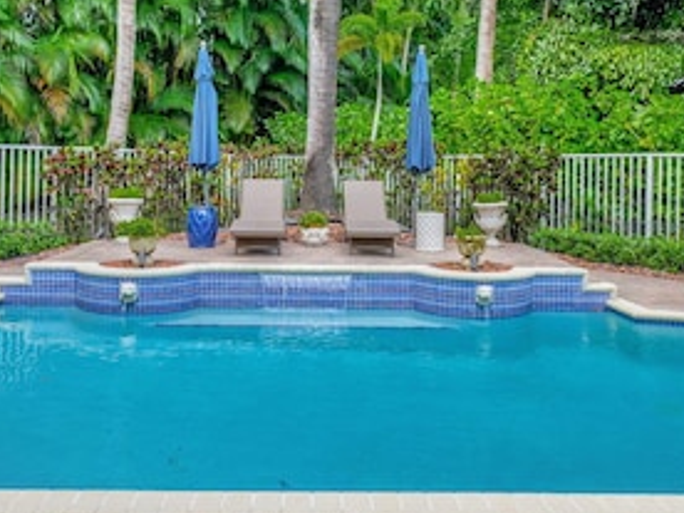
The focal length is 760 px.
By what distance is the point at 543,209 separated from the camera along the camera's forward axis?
41.1 feet

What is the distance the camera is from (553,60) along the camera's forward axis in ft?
45.8

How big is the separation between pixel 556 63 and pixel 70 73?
9308 millimetres

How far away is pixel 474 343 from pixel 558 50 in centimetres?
852

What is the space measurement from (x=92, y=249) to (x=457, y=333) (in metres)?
5.87

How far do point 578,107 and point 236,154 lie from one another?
19.9ft

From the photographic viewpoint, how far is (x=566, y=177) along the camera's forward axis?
12261 mm

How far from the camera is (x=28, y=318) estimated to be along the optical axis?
26.4 feet

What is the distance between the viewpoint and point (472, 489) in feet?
13.2

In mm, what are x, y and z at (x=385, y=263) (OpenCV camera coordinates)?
(525, 59, 9536)

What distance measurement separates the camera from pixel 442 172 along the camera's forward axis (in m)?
13.0

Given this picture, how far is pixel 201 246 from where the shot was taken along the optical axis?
11.3 metres

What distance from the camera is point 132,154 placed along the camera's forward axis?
12586mm

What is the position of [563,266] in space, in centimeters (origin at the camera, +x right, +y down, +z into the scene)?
(287, 9, 1010)

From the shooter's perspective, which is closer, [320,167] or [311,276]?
[311,276]

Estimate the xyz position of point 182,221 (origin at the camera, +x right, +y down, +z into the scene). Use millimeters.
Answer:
(-2804, -641, 13260)

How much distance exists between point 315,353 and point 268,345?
20.1 inches

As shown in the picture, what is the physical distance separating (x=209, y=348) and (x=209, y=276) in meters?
2.11

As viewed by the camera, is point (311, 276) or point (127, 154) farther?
point (127, 154)

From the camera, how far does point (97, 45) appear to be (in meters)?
14.7
